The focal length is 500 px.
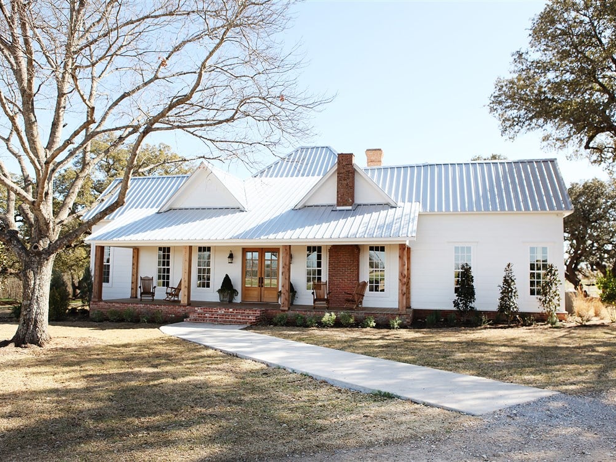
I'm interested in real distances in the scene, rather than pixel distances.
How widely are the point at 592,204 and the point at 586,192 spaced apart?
75 cm

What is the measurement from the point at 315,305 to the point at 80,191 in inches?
748

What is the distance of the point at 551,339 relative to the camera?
12.3 meters

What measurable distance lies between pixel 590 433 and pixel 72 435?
215 inches

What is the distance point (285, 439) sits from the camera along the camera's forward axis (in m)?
5.15

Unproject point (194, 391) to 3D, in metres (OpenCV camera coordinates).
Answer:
(-1.60, 2.26, 7.09)

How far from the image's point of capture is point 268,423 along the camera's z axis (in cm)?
566

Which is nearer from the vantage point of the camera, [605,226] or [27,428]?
[27,428]

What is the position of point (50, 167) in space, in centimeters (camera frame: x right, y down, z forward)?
(-532, -132, 1045)

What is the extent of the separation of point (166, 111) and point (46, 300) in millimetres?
4870

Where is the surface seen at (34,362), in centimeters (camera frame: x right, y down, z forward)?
(-498, 239, 922)

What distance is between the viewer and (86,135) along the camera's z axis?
37.0 feet

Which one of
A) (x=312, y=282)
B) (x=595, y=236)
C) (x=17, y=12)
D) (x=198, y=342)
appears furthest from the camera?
(x=595, y=236)

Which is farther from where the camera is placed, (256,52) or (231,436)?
(256,52)

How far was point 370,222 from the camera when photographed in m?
15.9

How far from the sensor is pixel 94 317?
16.6 m

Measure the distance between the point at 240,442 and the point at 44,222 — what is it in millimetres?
8045

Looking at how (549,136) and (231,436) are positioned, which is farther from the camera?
(549,136)

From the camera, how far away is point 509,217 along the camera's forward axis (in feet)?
53.5

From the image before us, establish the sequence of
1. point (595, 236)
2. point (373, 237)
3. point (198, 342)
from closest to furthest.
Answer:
point (198, 342) < point (373, 237) < point (595, 236)

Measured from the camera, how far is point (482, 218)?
54.3ft

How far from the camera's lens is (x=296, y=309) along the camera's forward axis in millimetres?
15780

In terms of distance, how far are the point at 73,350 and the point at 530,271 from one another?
43.7ft
